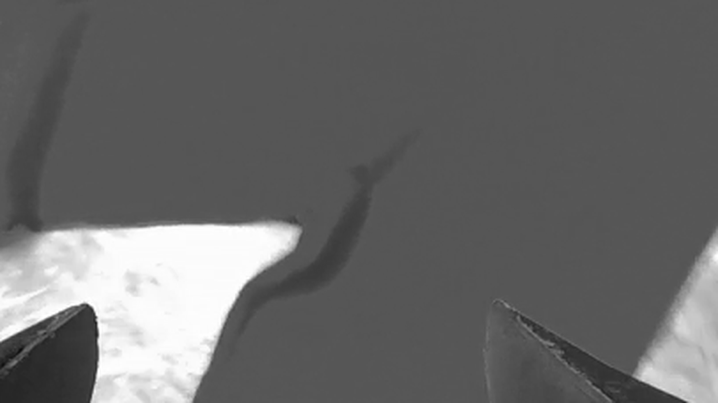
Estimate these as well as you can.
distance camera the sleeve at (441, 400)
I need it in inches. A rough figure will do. 12
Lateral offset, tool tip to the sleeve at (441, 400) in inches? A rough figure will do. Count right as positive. 2
